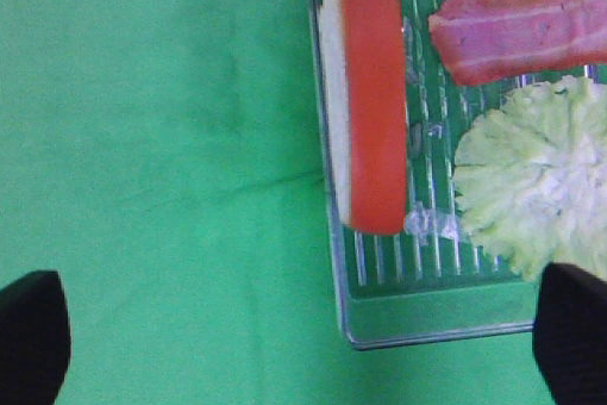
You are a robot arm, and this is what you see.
The gripper's remaining advance to be level with the pink-red meat strip near (590, 18) is 7.1 inches.
Along the gripper's pointing direction, the lettuce leaf near (563, 179) lies ahead of the fingertips by 6.9 inches.
Depth aside, aligning with the pink-red meat strip near (590, 18) needs a move of 5.5 inches to the right and 1.3 inches up.
Compared with the jaws, the lettuce leaf near (563, 179) is off to the right.
